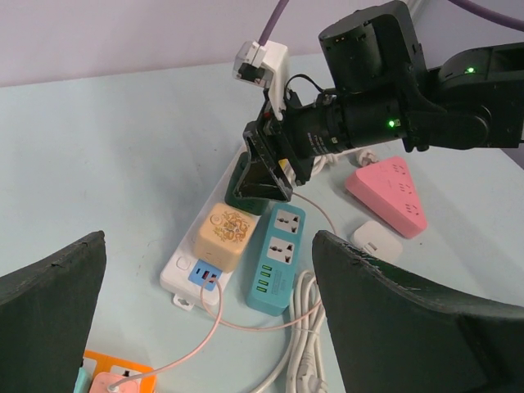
### Cropping in from just one edge, from which edge, bottom or top, would the teal power strip at 275,272 survive longer than the pink triangular socket block at 379,183?
Options: bottom | top
top

### Which way would a fan aimed from the pink triangular socket block at 379,183 at the beige cube at 225,232 push the air, left or right as seen by the camera?
Options: left | right
left

### Which border of the image, left or right, is nearer to the pink triangular socket block at 379,183?
Options: left | right
right

